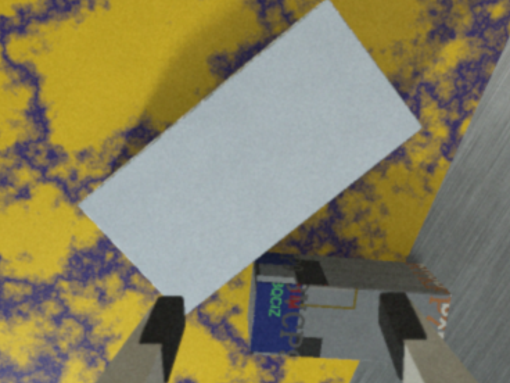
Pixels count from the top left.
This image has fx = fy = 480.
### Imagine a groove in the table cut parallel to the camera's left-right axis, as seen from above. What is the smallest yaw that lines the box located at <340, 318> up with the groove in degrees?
6

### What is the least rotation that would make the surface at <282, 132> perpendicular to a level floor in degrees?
90

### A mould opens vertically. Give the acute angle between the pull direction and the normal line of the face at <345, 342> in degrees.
0

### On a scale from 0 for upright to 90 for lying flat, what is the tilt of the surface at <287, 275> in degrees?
0

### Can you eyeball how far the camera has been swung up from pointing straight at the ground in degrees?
15

